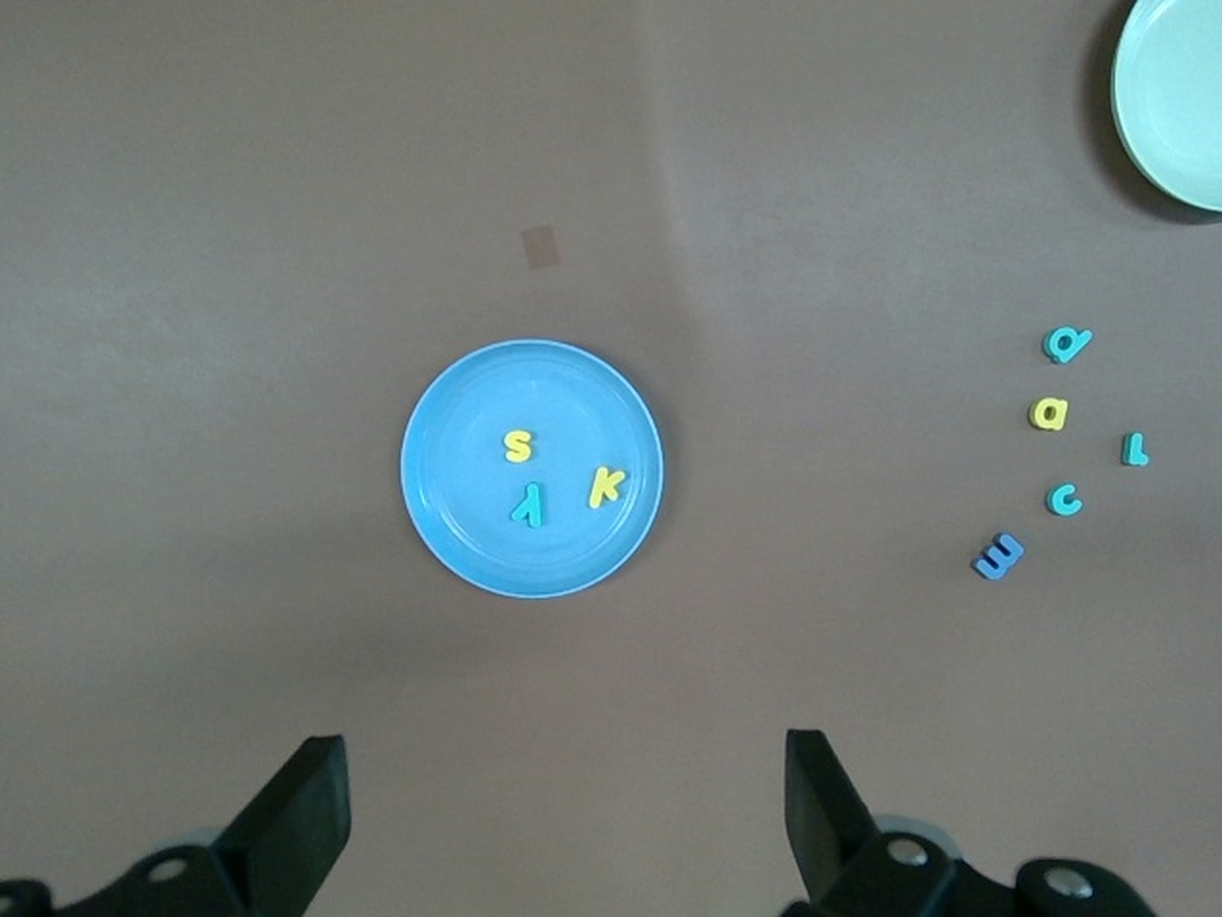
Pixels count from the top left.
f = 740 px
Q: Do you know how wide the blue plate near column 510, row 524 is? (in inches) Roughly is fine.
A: ~8 inches
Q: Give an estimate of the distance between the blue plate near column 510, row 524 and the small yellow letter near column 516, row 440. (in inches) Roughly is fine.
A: ~3 inches
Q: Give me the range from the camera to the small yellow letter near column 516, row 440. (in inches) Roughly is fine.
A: ~23 inches
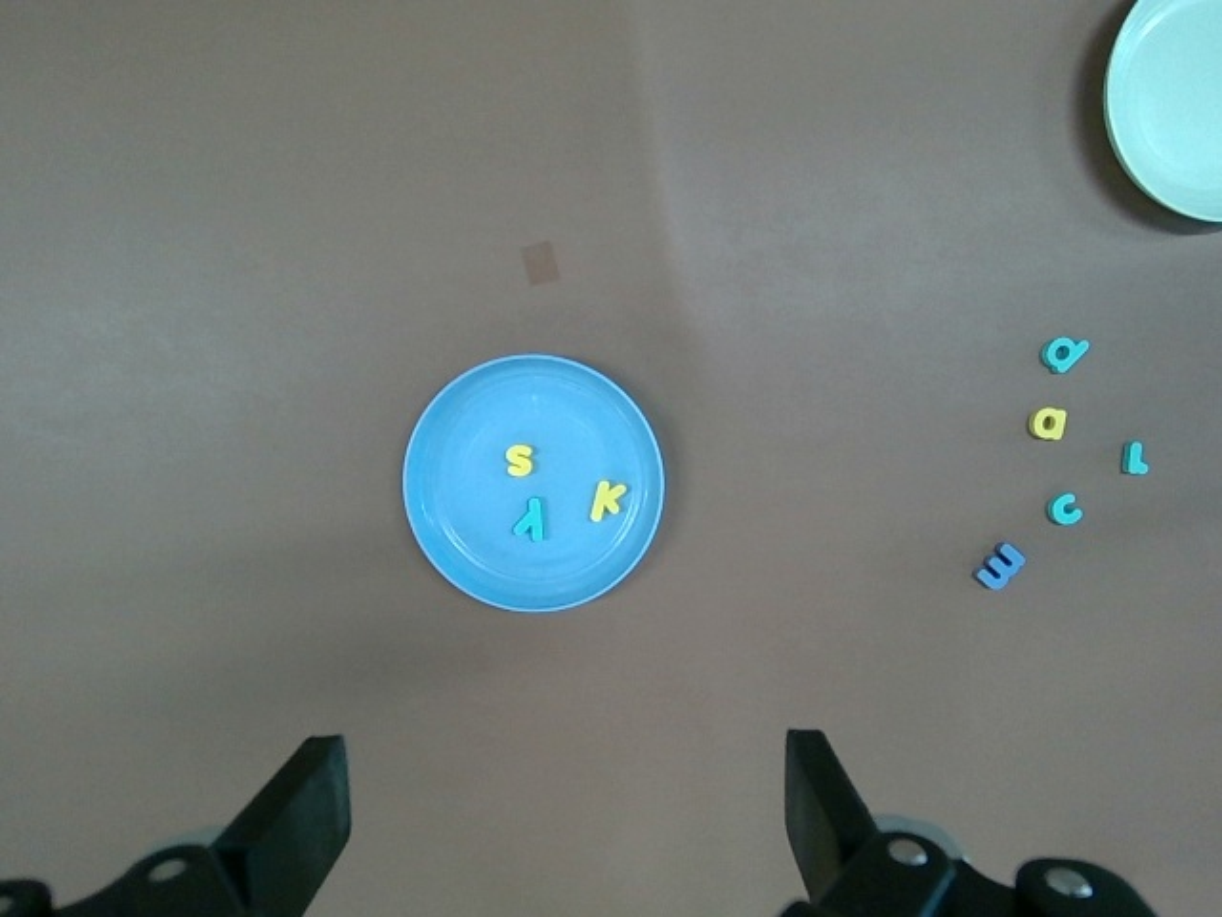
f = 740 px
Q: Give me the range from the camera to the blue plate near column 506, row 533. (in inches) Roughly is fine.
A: ~23 inches
